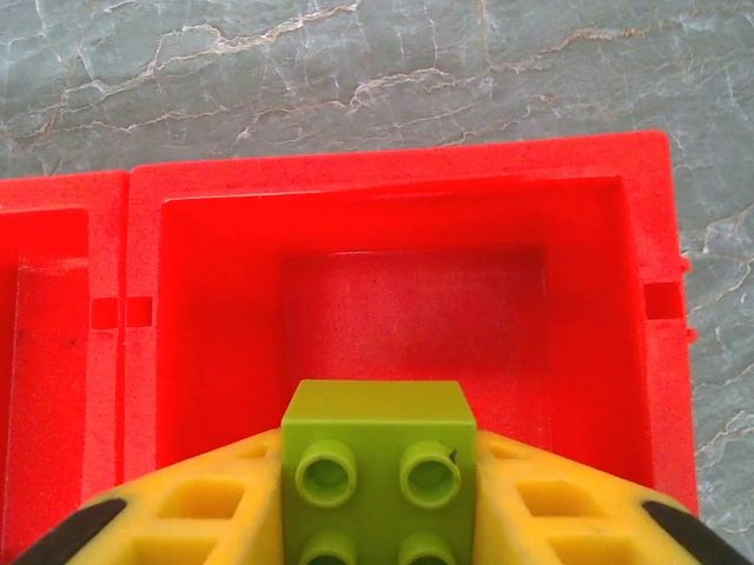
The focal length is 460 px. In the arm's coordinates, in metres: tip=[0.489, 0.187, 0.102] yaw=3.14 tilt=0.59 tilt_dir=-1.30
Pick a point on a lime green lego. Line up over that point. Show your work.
Lime green lego: pixel (379, 471)
Spot straight below the gripper: (383, 451)
Gap right in the image ≈ 0.002 m
Gap up in the image ≈ 0.001 m
Image right, in the arm's axes = (cos(yaw), sin(yaw)) = (cos(3.14), sin(3.14)) = (-1.000, 0.002)
Image up, in the arm's axes = (-sin(yaw), cos(yaw)) = (-0.002, -1.000)
Move = gap right × image right + gap up × image up = 0.002 × (-1.000, 0.002) + 0.001 × (-0.002, -1.000) = (-0.002, -0.001) m
Target = tip + move = (0.489, 0.187) + (-0.002, -0.001) = (0.487, 0.186) m
Distance to move = √((-0.002)² + (-0.001)²) = 0.002 m
Lined up to begin with (within 0.02 m)? 0.002 < 0.02, so yes
